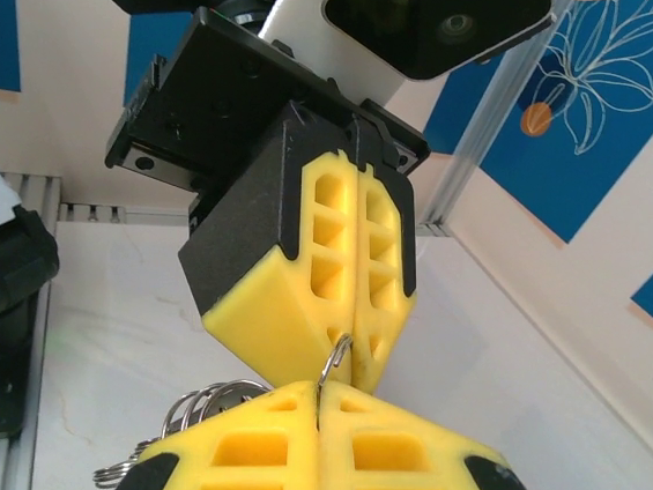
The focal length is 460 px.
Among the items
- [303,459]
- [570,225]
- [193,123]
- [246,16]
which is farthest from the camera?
[570,225]

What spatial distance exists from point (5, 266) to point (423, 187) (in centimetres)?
78.2

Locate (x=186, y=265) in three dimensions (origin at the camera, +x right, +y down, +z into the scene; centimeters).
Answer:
(-4.2, 0.6, 13.6)

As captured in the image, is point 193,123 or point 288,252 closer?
point 288,252

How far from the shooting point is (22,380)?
1.302 feet

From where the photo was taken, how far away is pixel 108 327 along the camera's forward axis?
0.484 m

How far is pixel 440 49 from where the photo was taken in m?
0.118

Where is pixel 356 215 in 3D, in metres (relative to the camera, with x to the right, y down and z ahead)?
(0.008, -0.008, 0.120)

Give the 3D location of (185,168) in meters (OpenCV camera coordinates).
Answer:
(-0.046, -0.025, 0.147)

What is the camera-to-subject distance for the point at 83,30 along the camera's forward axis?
548 mm

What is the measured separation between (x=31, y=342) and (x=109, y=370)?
78mm

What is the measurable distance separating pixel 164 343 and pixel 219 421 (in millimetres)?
456

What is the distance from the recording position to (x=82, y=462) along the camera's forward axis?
37.1 centimetres

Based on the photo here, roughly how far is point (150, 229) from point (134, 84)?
0.200 meters

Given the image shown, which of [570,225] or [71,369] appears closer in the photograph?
[71,369]

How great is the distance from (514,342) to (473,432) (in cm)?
22.1

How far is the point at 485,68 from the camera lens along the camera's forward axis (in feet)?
2.675

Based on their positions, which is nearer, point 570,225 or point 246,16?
point 246,16

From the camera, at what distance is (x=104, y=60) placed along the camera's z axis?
579mm

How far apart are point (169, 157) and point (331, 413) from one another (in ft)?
0.332

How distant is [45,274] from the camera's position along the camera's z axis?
375 millimetres

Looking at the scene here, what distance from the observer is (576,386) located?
67.1cm

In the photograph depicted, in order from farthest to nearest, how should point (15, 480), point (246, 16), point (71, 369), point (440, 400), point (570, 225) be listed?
point (570, 225)
point (440, 400)
point (71, 369)
point (15, 480)
point (246, 16)
